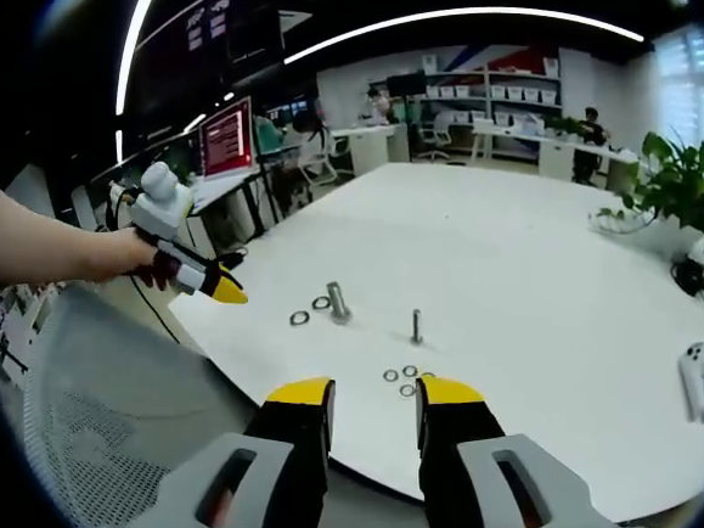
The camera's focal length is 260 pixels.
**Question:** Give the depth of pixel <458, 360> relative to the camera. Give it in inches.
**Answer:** 11.6 in.

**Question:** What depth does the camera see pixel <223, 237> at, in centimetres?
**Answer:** About 248.9 cm from the camera.

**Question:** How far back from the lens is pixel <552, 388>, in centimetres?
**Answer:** Depth: 21.5 cm.

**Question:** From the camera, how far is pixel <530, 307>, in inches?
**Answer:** About 13.1 in from the camera.

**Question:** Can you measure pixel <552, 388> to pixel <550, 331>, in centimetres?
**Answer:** I'd say 9.8 cm.

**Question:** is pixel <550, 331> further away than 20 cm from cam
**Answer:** Yes

